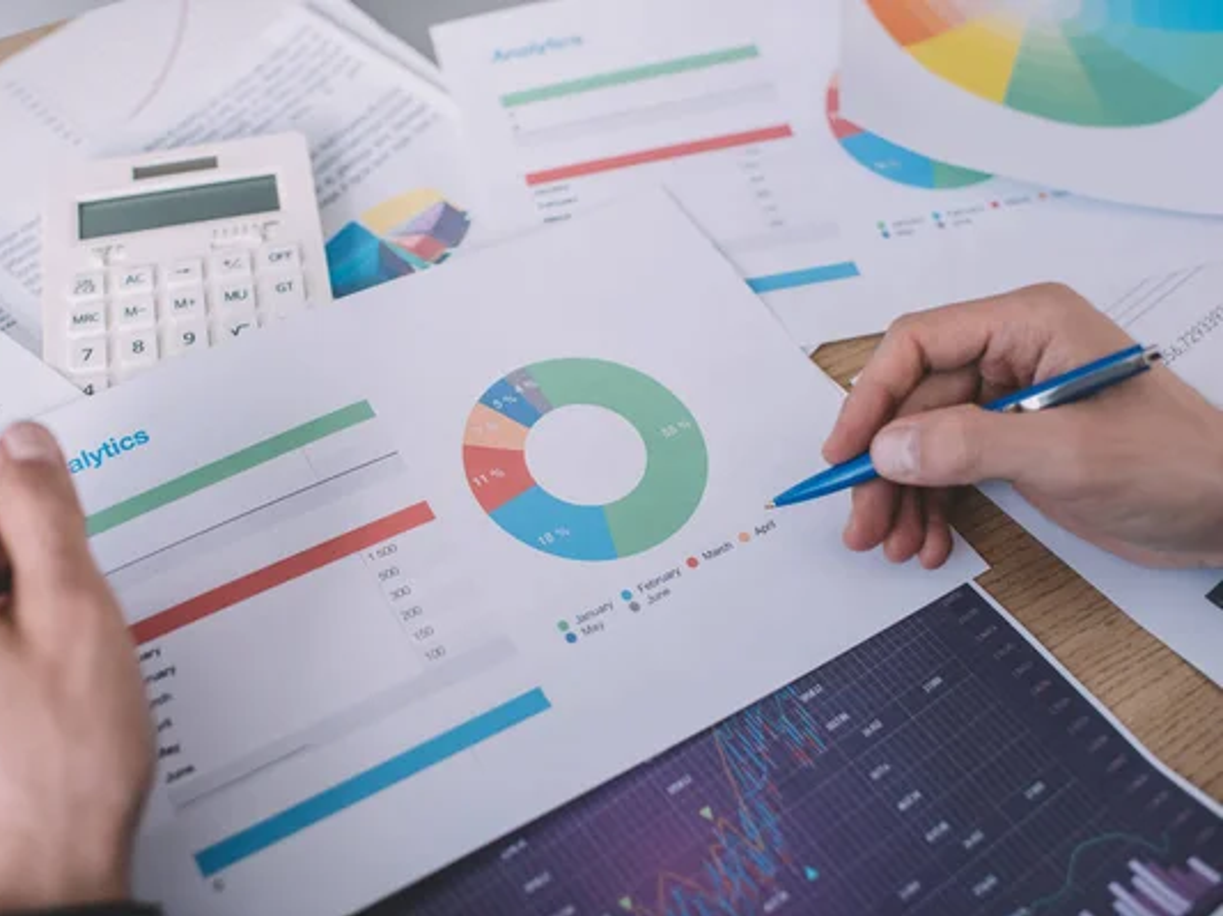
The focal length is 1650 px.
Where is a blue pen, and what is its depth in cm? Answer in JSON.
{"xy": [1008, 405], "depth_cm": 55.3}
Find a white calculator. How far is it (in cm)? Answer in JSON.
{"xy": [177, 255], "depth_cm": 62.9}
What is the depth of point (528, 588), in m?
0.55
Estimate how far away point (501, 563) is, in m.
0.56
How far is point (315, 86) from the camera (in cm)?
70.7
